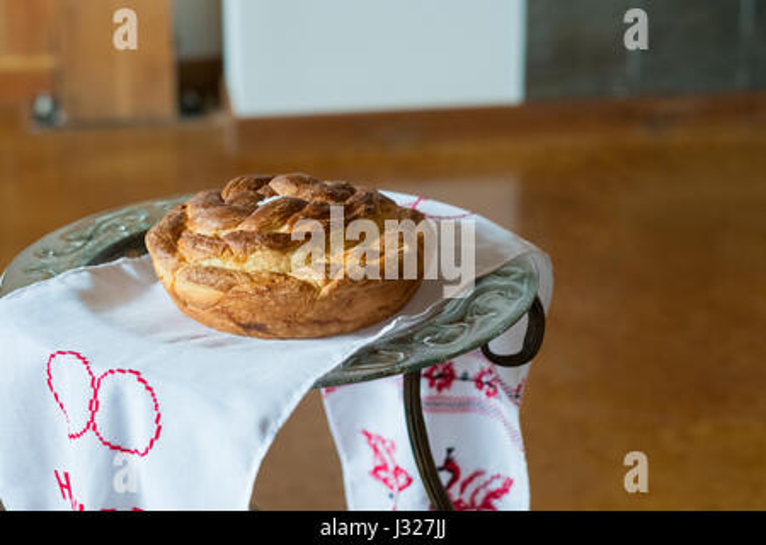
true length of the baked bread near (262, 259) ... 0.8 ft
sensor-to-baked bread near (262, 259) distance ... 4.5 ft
